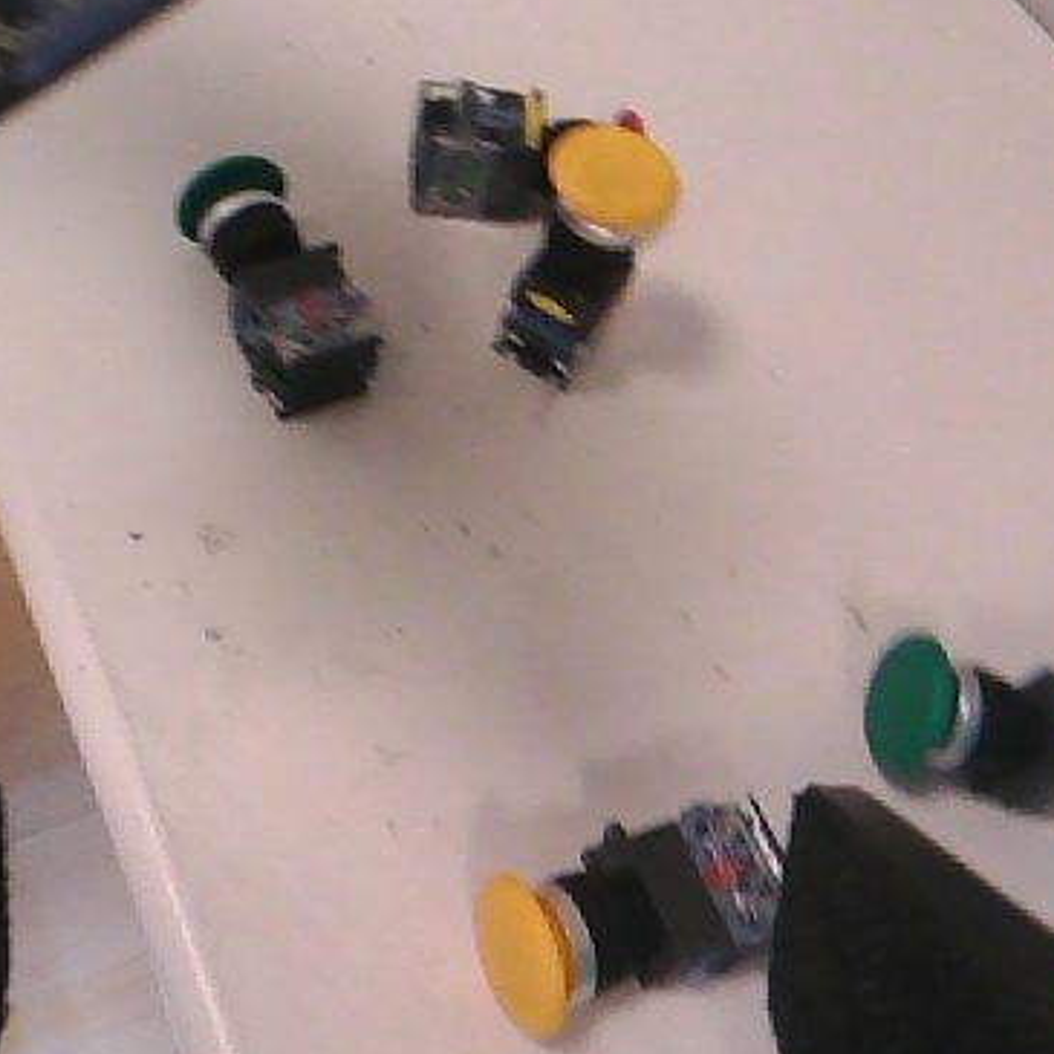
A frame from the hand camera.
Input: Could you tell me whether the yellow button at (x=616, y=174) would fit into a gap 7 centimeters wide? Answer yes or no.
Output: yes
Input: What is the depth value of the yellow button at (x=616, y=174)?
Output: 42.9 centimeters
